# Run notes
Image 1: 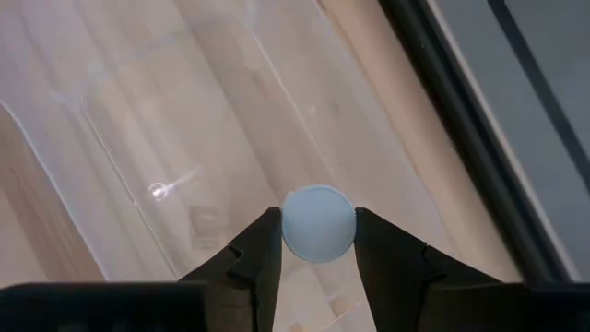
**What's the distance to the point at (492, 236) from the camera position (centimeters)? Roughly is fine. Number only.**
21

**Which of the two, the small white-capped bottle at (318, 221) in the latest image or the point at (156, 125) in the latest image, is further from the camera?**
point at (156, 125) in the latest image

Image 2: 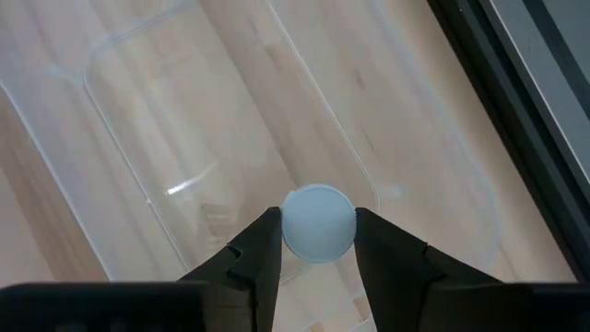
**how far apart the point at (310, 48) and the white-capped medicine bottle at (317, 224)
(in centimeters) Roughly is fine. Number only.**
13

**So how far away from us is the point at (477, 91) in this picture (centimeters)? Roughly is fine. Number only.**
19

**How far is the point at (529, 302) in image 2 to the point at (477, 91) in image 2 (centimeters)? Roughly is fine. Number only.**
19

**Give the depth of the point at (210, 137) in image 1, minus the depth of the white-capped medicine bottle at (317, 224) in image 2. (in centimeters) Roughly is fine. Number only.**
9

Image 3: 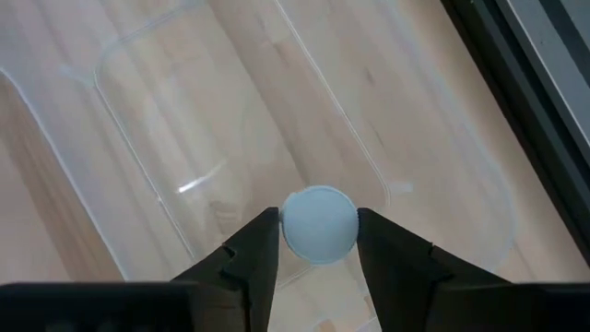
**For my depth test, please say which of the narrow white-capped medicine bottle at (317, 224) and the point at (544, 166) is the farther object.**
point at (544, 166)

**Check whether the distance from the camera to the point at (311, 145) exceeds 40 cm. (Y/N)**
N.

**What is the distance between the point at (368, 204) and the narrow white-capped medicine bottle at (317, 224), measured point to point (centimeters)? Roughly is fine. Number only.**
7

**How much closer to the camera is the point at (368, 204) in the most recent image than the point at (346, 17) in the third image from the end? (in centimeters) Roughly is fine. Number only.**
3

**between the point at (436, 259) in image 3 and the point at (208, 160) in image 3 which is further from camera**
point at (208, 160) in image 3

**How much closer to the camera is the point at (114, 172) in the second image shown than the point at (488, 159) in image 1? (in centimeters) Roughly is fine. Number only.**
4

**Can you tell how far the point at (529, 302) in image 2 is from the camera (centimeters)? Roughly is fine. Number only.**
4

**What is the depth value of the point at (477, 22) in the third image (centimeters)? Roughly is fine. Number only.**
18

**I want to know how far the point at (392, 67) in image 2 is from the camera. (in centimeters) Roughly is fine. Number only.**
19

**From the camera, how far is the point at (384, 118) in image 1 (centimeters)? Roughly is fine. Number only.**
21

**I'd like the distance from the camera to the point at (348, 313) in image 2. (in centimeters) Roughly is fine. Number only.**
18

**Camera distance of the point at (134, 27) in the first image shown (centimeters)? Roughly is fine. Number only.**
20

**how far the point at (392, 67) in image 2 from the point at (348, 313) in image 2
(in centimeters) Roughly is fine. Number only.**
15

